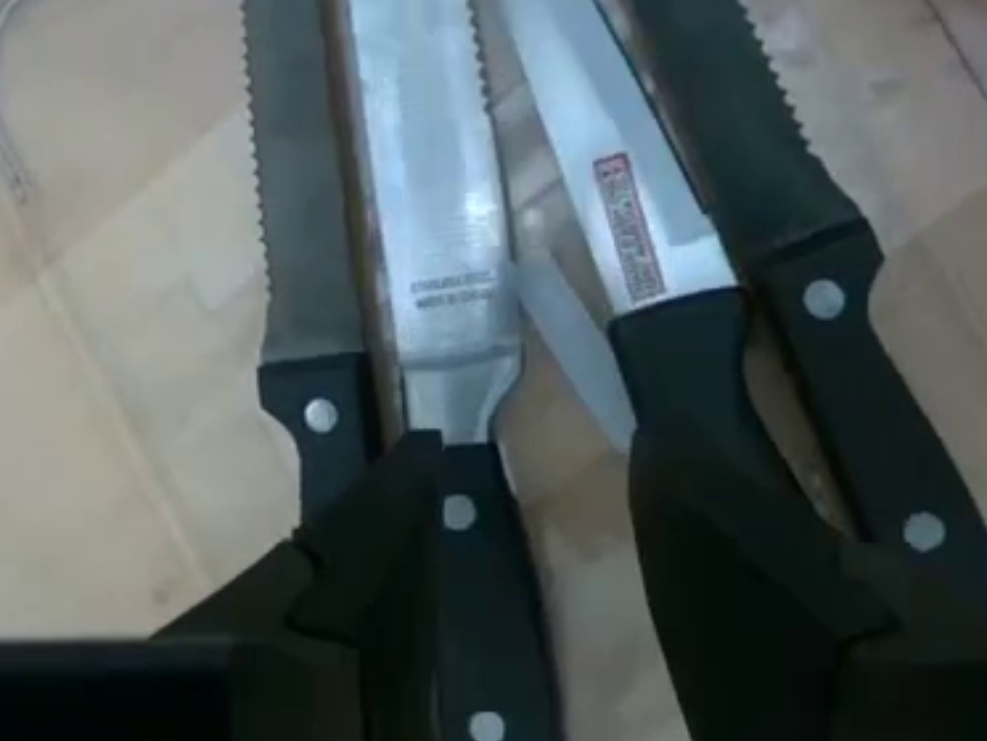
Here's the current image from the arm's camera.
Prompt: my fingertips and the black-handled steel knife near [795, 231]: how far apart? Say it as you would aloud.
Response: two inches

